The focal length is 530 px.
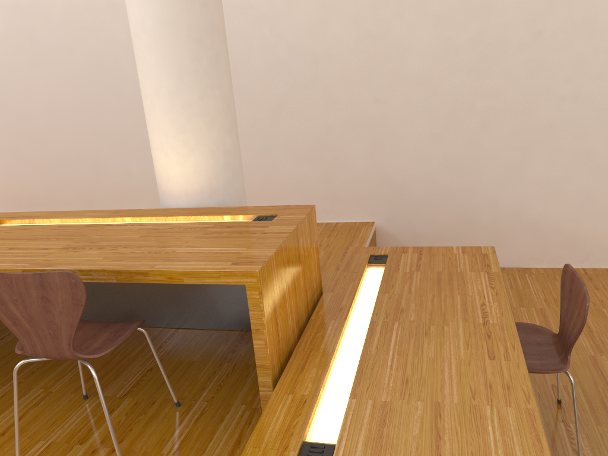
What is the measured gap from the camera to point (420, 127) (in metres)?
3.79

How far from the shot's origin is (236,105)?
13.4 feet

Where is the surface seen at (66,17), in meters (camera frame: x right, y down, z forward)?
(-1.90, -1.68, 4.20)

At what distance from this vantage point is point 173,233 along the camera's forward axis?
6.69 feet

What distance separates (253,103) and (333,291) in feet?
7.15

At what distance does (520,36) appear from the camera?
136 inches

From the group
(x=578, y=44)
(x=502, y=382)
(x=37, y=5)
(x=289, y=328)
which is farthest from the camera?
(x=37, y=5)

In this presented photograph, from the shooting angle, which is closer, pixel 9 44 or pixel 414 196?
pixel 414 196

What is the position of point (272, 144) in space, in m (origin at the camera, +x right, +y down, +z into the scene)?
(-0.24, -0.65, 4.09)

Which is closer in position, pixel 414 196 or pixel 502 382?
pixel 502 382

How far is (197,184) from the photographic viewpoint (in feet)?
7.97

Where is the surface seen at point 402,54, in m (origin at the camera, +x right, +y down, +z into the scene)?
(0.69, -1.21, 3.67)

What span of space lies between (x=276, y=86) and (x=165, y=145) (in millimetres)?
1752

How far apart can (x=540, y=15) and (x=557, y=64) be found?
1.09 ft

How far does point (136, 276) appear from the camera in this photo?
66.6 inches

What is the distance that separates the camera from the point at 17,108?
456 cm

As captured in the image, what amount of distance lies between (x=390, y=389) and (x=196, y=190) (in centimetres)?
132

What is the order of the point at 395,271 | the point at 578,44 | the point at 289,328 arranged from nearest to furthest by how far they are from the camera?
the point at 289,328, the point at 395,271, the point at 578,44

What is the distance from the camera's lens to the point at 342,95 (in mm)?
3851

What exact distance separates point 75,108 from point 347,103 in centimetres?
231

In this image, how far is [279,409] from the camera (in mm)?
1537

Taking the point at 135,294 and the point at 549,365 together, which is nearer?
the point at 549,365

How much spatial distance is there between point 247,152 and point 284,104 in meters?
0.49
